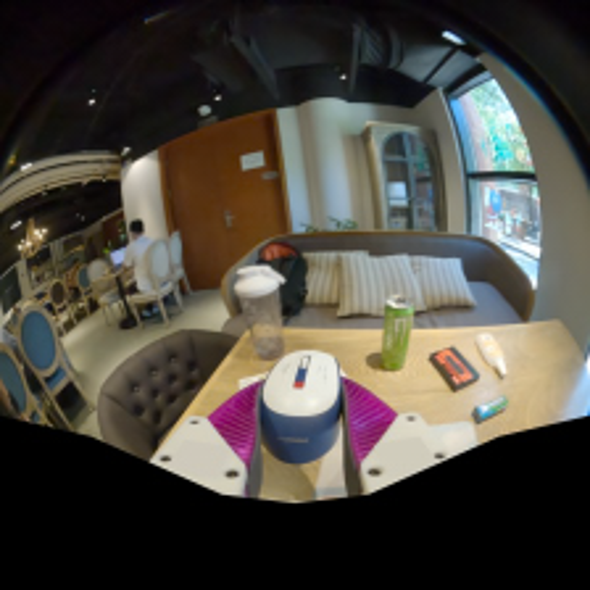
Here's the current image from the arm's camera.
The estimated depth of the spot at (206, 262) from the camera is 3.40m.
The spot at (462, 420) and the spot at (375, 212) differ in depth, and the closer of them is the spot at (462, 420).
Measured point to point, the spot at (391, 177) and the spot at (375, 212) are 0.52m apart.
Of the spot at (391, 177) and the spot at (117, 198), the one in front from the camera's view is the spot at (391, 177).
